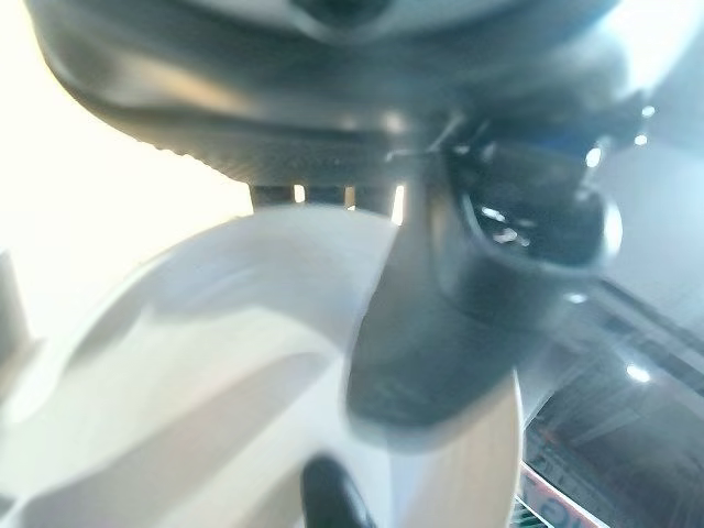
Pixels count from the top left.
Let me know the depth of point [48, 32]. Report lengths in centimetres. No need to be exact. Answer: About 5 cm.
i need the depth for point [308, 167]
Report lengths in centimetres. No need to be exact. Answer: About 7 cm.
Tell me the distance between point [48, 32] and point [308, 167]. Report lengths in centimetres. No need to be exact. Answer: About 4 cm.
I want to know how far point [454, 308] is from the camera. Report lengths in centimetres. No need to be exact. Answer: About 7 cm.
What depth does the camera see point [243, 155] at (centimetres)? No need to be exact. Answer: About 6 cm.
Point [558, 136] to point [454, 308], how far (centimetres)? No need to be exact. Answer: About 5 cm.
Let me know the depth of point [403, 201]. Report lengths in centimetres. No need to be exact. Answer: About 7 cm.
How far is point [163, 387] from me, looking through this camera (centimetres)? No need to be exact. Answer: About 7 cm.
